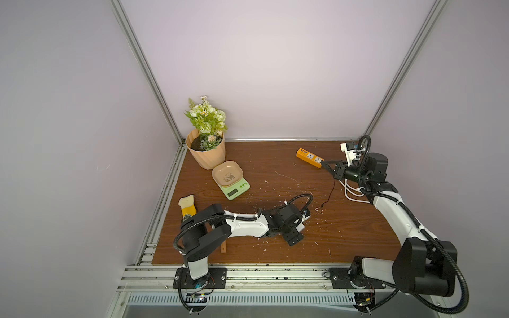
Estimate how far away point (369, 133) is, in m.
1.187
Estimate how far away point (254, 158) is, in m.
1.151
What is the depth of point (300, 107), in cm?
107.4
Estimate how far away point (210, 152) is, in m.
0.946
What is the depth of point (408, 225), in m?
0.467
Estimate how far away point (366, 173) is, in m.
0.638
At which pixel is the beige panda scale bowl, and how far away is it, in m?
(227, 173), 1.029 m
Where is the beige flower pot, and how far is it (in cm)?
(215, 158), 99.2 cm
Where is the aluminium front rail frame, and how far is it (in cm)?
(241, 278), 76.6 cm
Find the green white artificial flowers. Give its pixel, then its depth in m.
(210, 122), 0.940 m
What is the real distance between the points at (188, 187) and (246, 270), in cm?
51.1
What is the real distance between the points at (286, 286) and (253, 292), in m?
0.129
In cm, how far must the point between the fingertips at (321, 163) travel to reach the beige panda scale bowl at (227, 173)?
49.5
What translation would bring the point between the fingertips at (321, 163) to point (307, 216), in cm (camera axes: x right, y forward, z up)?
-6.5, -2.0, -21.5
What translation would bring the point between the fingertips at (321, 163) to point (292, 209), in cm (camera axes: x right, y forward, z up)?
-14.2, -11.5, -15.9
